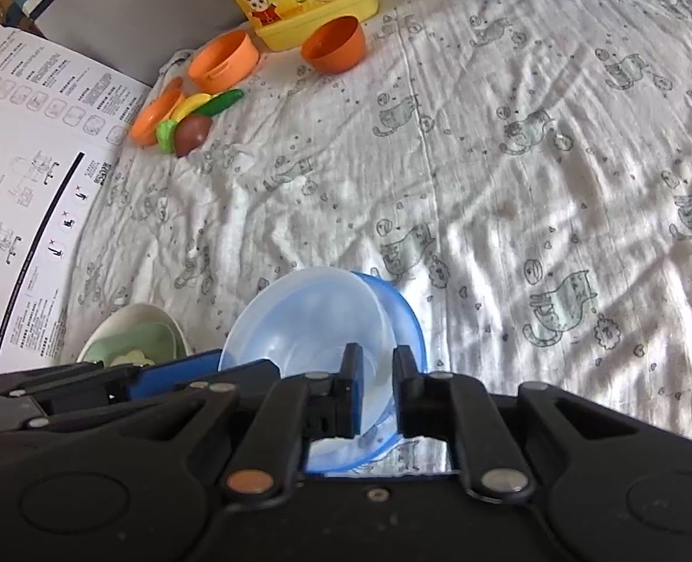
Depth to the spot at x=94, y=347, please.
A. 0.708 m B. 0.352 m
B. 0.352 m
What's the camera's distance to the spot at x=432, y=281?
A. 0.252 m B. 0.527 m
A. 0.252 m
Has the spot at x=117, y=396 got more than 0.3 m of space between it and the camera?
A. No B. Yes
A. No
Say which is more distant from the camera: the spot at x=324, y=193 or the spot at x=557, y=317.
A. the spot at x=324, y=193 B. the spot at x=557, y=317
A. the spot at x=324, y=193
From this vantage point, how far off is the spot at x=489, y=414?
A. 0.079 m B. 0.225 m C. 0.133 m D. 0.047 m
A. 0.079 m
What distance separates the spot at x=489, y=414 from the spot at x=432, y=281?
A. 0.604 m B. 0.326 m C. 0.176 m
C. 0.176 m
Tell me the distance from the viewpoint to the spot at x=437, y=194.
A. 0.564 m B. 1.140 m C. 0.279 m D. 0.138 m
C. 0.279 m
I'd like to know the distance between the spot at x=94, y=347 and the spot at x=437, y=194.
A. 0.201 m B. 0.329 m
B. 0.329 m
